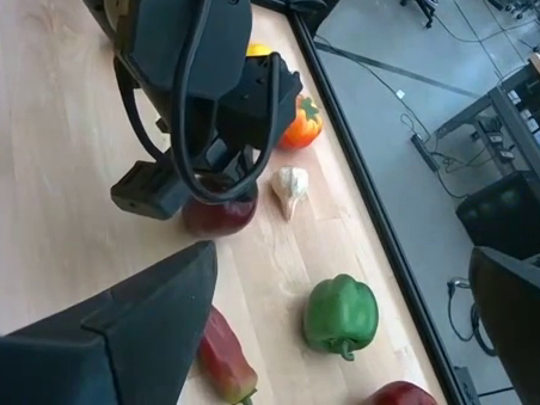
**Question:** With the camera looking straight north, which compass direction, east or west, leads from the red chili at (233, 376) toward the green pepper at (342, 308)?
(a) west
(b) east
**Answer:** b

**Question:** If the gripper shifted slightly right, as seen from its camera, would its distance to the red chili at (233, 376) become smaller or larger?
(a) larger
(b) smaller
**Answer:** a

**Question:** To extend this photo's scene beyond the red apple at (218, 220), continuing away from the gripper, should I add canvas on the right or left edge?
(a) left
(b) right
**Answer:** a

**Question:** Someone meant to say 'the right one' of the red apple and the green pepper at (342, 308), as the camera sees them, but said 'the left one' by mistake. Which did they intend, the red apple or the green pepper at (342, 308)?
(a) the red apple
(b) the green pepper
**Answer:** b

